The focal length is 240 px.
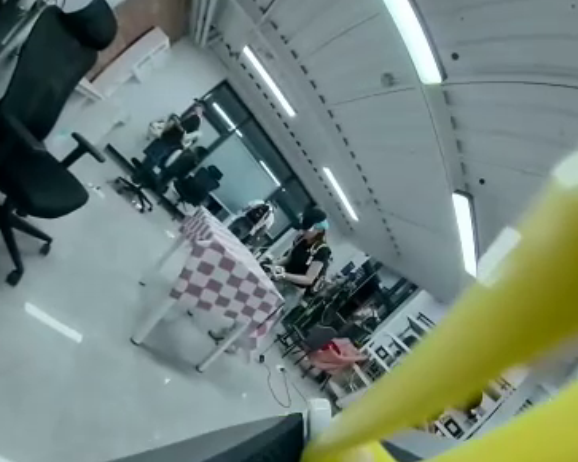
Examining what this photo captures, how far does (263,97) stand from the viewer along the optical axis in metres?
4.670

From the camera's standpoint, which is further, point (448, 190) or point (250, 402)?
point (448, 190)

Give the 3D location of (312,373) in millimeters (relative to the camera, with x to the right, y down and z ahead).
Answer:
(345, 2145, 3188)

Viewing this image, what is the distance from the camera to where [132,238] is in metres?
2.337

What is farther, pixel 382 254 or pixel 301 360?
pixel 382 254

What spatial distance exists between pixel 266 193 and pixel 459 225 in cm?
371.1

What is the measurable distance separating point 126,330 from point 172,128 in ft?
12.491

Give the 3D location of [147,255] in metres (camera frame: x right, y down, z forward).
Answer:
(-1.447, 0.194, 2.303)

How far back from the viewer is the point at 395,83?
2233 millimetres

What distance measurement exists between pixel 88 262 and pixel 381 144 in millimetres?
3365

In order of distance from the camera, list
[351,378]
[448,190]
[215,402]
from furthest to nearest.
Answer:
[351,378] → [448,190] → [215,402]

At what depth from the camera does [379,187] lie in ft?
12.694

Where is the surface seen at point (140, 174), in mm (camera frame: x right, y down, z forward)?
(-2028, -857, 3179)

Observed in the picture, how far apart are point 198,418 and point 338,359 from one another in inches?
96.30

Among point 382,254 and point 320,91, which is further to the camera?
point 382,254

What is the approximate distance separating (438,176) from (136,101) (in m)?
4.902

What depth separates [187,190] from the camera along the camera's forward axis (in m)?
4.564

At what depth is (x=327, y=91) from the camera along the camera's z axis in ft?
10.738

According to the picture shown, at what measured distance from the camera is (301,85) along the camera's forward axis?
134.88 inches

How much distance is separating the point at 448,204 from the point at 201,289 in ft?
9.542

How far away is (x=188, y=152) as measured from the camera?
3379 millimetres

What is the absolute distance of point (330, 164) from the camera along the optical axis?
450.8 centimetres

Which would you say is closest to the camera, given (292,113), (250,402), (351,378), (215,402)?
(215,402)
